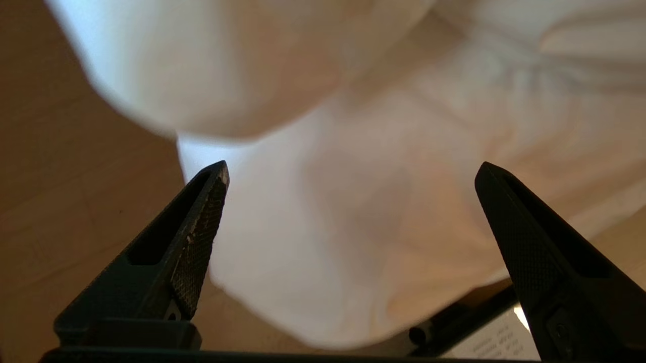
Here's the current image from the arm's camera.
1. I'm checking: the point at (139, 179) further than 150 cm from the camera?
Nope.
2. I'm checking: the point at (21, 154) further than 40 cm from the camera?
Yep.
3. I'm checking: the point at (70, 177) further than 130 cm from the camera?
Nope.
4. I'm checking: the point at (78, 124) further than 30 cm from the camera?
Yep.
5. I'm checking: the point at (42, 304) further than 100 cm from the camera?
Nope.
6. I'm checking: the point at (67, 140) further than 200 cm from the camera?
Nope.
